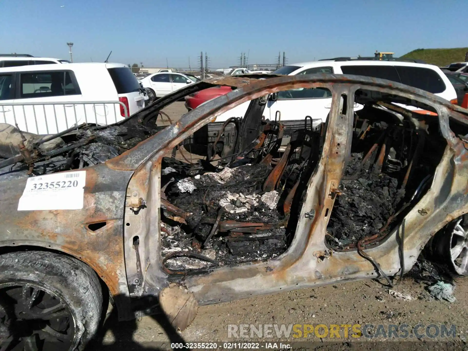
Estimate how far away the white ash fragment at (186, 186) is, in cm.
327.0
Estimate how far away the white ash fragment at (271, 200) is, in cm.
312.1
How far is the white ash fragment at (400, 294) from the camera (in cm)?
268.4
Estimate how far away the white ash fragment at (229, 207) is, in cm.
300.0
